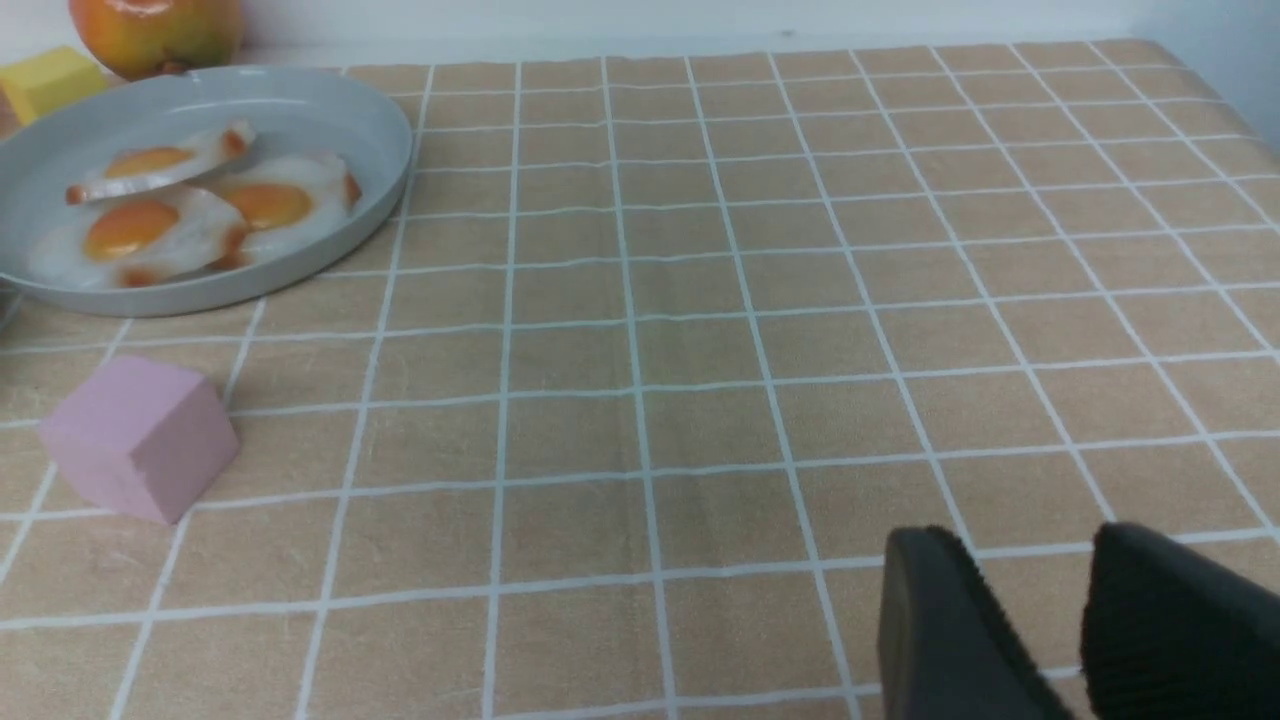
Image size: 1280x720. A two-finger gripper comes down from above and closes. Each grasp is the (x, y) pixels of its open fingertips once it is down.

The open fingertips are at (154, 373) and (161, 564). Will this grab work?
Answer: Yes

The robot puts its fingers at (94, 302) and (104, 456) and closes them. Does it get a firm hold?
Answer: No

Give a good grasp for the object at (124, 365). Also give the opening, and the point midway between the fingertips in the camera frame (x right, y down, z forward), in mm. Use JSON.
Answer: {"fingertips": [[87, 549], [241, 389]], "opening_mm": 69, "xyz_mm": [-153, 27, 286]}

